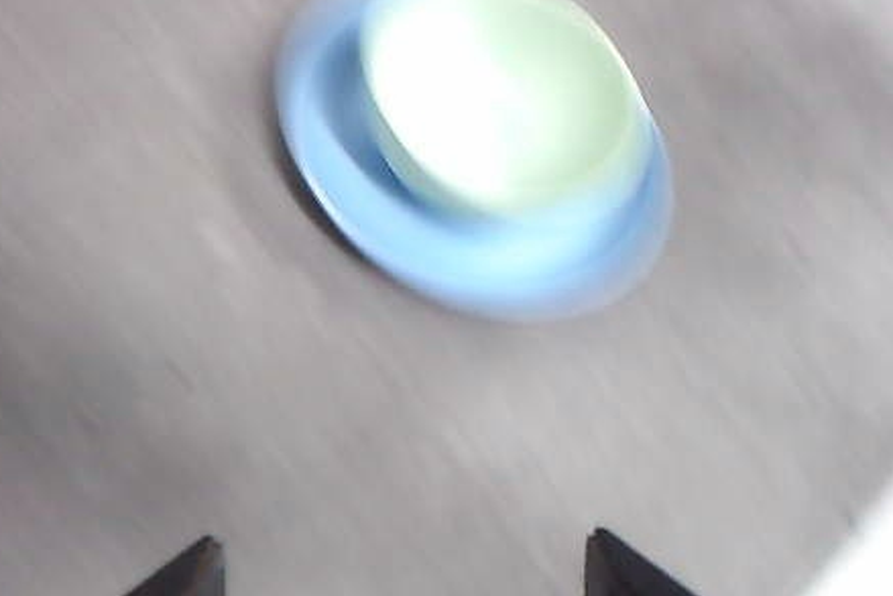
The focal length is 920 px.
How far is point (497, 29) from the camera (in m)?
0.483
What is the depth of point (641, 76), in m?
0.545
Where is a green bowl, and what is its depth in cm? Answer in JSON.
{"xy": [507, 112], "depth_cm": 49.8}
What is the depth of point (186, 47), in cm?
45.6
